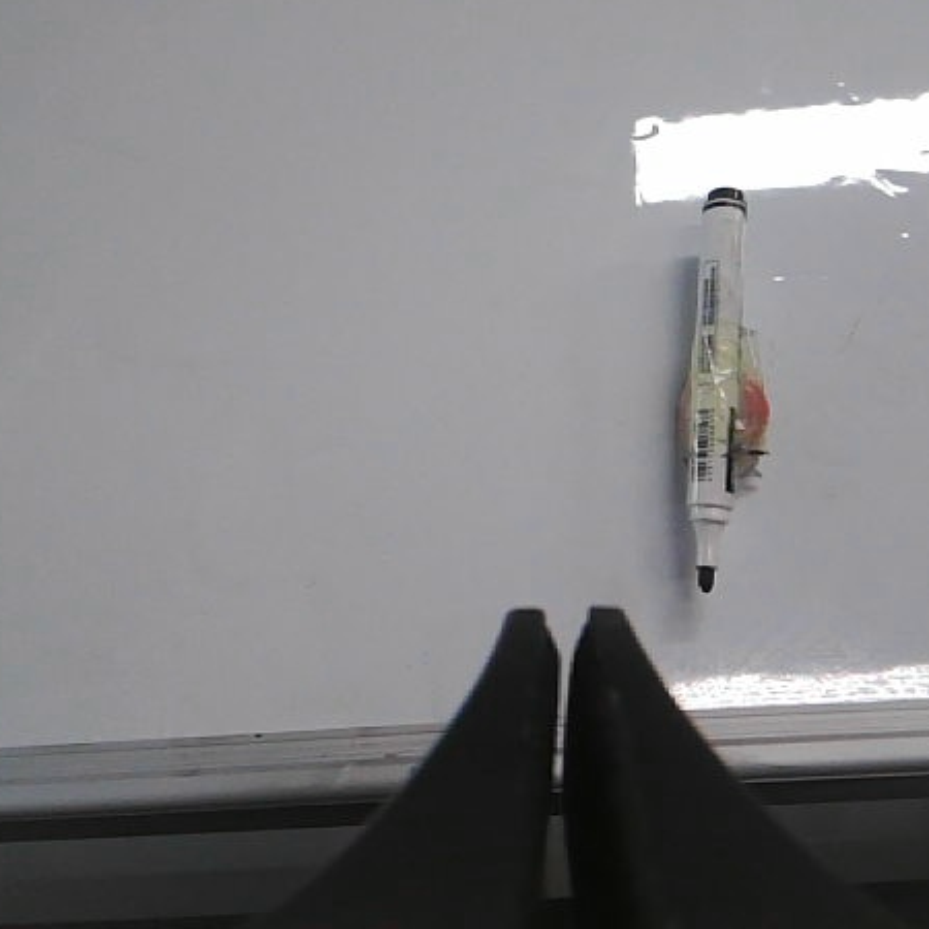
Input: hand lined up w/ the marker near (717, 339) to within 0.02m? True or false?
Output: false
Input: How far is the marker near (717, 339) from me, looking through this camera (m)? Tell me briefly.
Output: Estimated at 0.332m.
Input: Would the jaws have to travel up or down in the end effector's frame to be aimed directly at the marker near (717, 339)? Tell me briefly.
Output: It's down in the gripper's frame.
